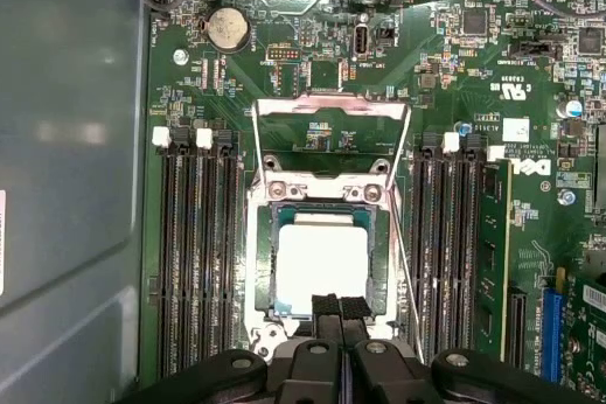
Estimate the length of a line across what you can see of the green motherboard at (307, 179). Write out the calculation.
Actual size ~ 22.5 cm
Endpoints: (145, 179), (596, 179)
Apparent size = 596 - 145 = 451 px
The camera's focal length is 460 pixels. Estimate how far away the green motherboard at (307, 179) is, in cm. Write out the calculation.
Distance = focal length * actual size / apparent size = 460 * 22.5 / 451 = 22.9 cm
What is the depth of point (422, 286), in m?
0.228
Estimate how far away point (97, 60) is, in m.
0.184
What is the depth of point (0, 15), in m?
0.125
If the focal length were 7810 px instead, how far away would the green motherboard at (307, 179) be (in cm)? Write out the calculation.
Distance = focal length * actual size / apparent size = 7810 * 22.5 / 451 = 389.6 cm
